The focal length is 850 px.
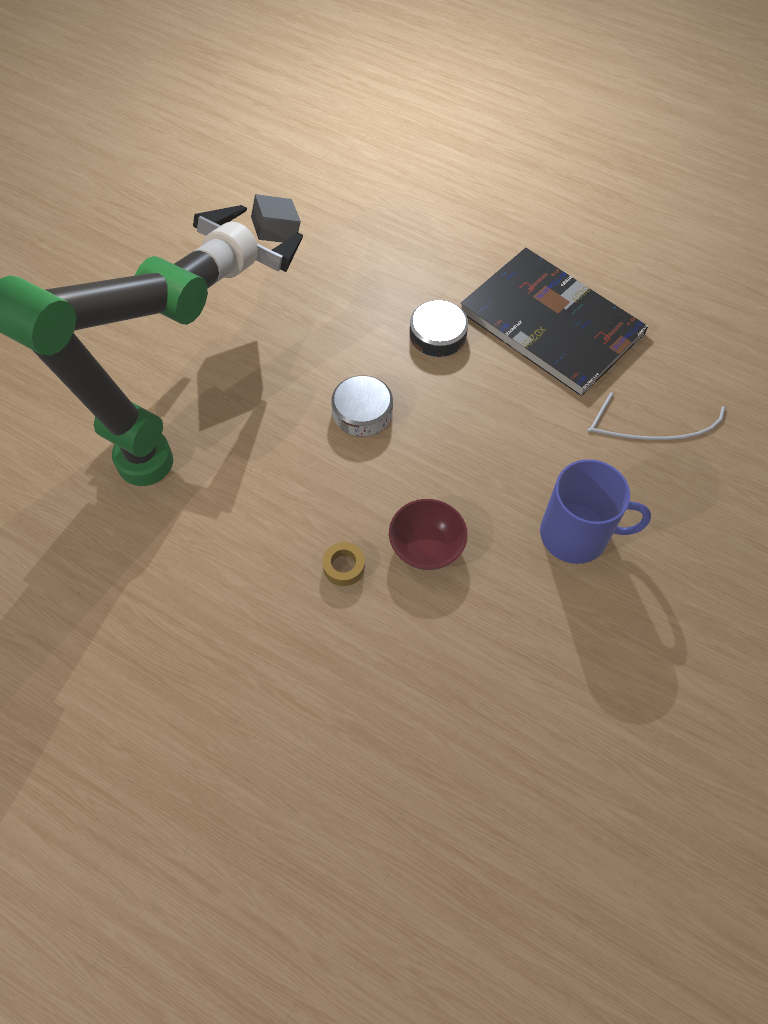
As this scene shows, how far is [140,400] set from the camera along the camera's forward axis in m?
1.20

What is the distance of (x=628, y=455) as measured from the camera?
3.819ft

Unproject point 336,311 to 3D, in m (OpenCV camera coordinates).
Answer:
(-0.072, -0.304, 1.283)

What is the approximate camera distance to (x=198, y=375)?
4.018 feet

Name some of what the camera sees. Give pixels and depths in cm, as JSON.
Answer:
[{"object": "block", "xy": [274, 218], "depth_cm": 112.3}, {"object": "book", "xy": [553, 320], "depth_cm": 125.3}]

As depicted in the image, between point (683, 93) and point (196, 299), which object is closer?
point (196, 299)

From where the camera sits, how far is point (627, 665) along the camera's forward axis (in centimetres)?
102.2

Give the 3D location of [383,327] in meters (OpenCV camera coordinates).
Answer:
(-0.001, -0.277, 1.269)

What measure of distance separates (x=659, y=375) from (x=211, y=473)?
656 millimetres

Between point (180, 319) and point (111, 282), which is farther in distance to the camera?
point (180, 319)

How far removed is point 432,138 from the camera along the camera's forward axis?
1.47m

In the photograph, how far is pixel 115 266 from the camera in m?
1.32

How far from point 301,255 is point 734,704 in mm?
901

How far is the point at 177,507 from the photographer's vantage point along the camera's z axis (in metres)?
1.12

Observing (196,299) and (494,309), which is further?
(494,309)

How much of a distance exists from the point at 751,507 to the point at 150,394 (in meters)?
0.84

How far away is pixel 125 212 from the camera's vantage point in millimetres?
1380

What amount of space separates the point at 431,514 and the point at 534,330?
344 millimetres
